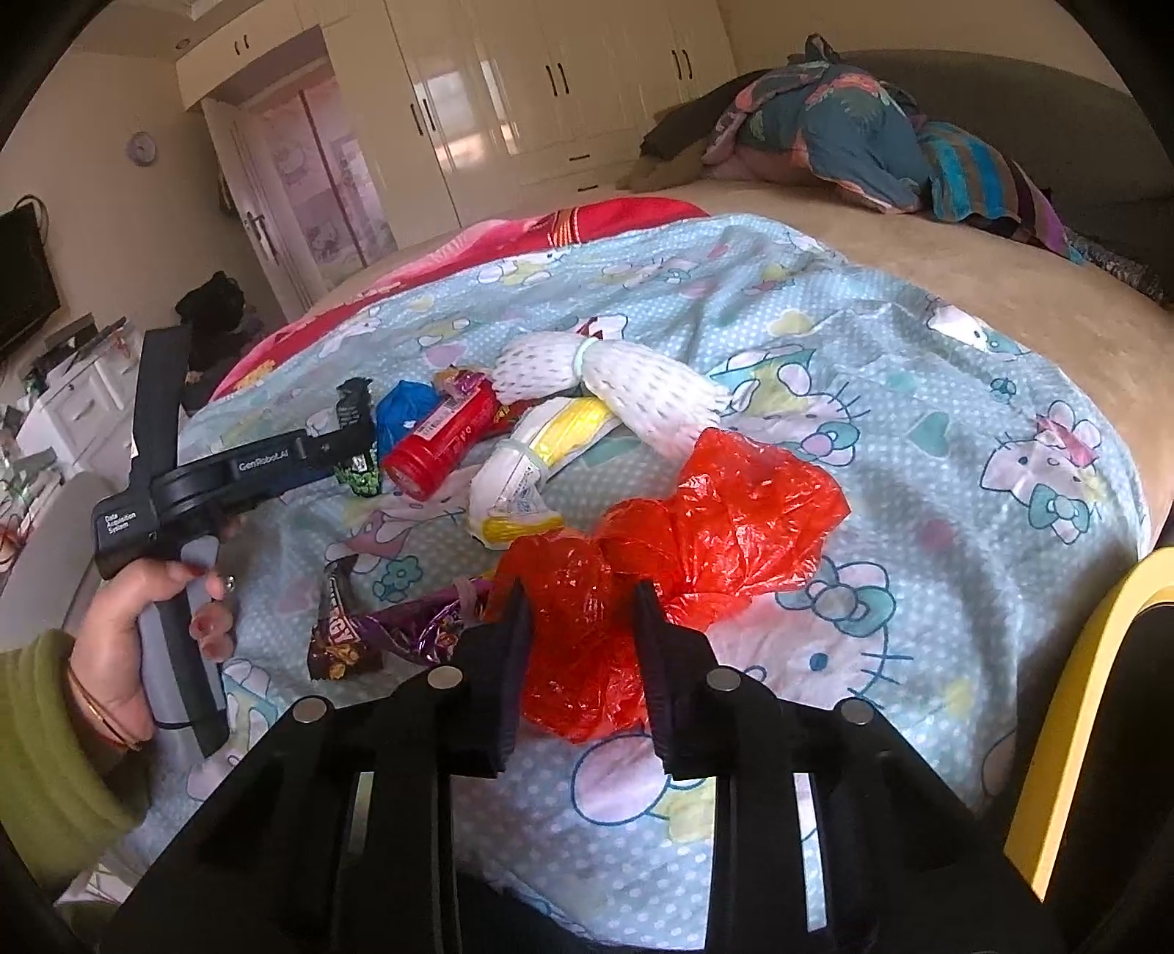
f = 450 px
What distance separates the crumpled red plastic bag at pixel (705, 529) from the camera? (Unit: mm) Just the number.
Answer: 143
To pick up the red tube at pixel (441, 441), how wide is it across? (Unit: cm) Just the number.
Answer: 3.2
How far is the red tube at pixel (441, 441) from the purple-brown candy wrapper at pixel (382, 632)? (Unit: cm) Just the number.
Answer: 13.0
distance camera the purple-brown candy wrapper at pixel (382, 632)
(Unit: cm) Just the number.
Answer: 14.9
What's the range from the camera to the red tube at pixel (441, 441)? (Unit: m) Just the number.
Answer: 0.252
